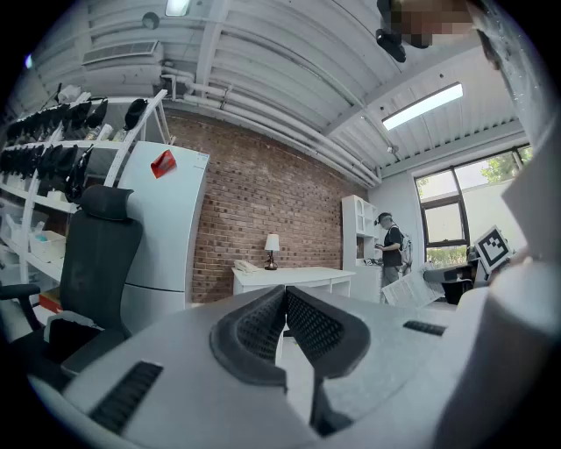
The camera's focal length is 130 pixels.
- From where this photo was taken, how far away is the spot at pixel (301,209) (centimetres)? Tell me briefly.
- 180cm from the camera.
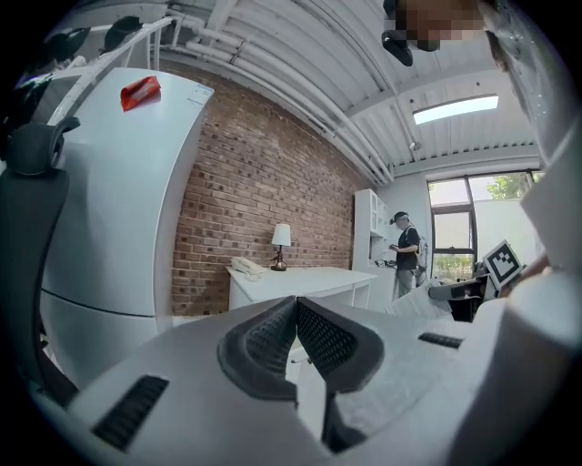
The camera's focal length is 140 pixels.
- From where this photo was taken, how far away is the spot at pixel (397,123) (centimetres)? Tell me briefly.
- 145cm from the camera.
